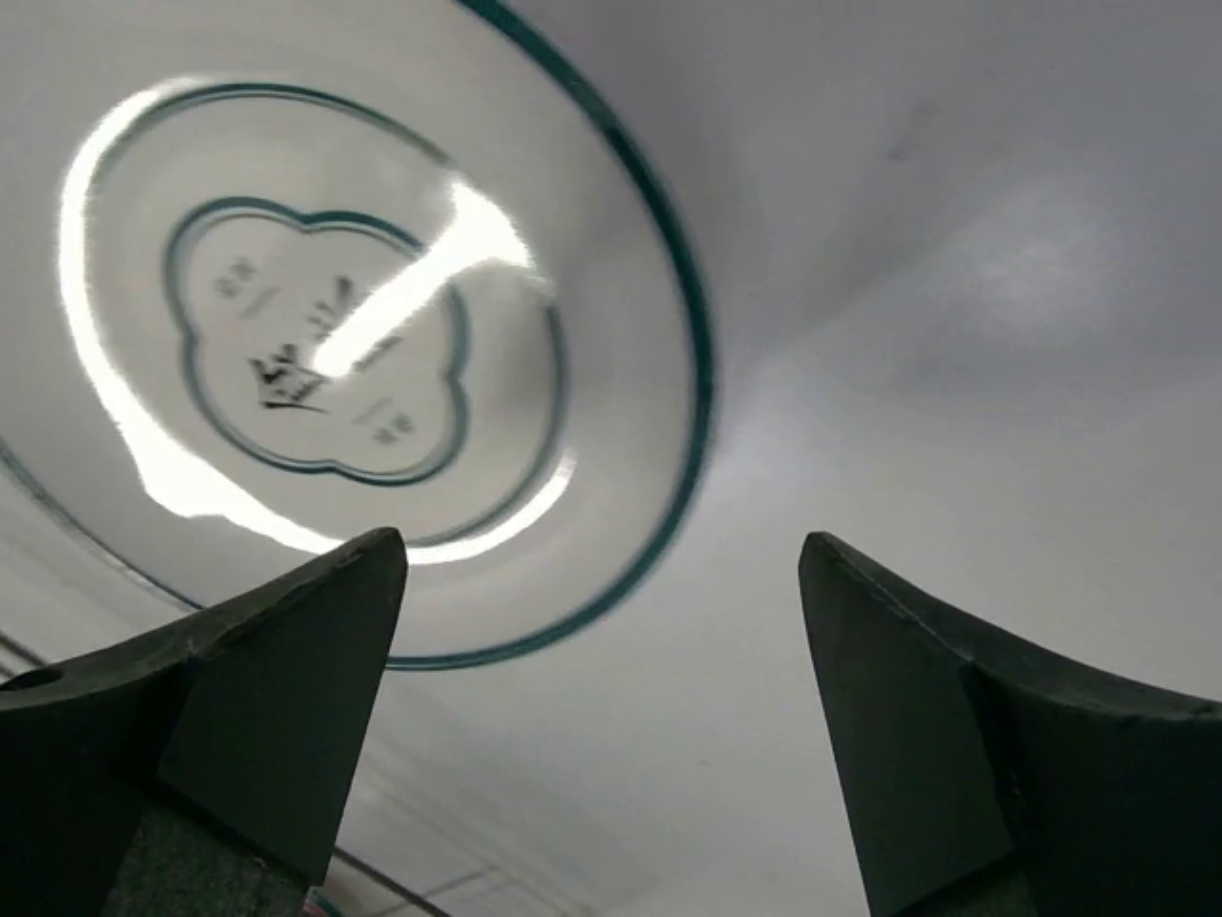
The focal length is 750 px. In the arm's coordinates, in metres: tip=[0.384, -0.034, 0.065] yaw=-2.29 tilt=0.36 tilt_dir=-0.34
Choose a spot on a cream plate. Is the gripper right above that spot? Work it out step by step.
Cream plate: at (350, 272)
Where the gripper would land: (632, 435)
Offset right in the image ≈ -0.065 m
Offset up in the image ≈ 0.041 m
Image right, in the arm's axes = (cos(yaw), sin(yaw)) = (cos(-2.29), sin(-2.29)) = (-0.659, -0.752)
Image up, in the arm's axes = (-sin(yaw), cos(yaw)) = (0.752, -0.659)
Move = offset right * image right + offset up * image up = -0.065 * (-0.659, -0.752) + 0.041 * (0.752, -0.659) = (0.074, 0.022) m
New position = tip + move = (0.384, -0.034) + (0.074, 0.022) = (0.458, -0.012) m
Distance to move = sqrt(0.074^2 + 0.022^2) = 0.077 m
Lined up (within 0.02 m)? 0.077 >= 0.02, so no
